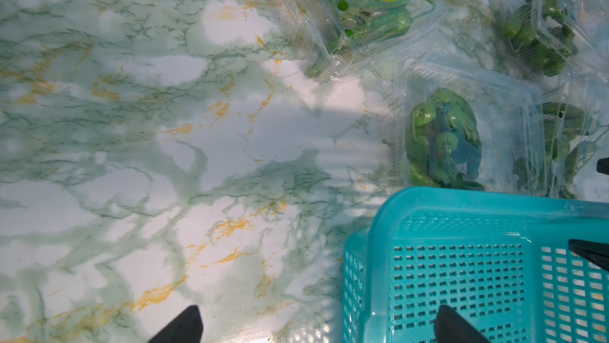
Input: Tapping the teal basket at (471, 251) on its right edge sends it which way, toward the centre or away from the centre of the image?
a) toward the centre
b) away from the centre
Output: a
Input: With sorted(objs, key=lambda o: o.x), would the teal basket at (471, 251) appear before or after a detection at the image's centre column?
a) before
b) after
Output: b
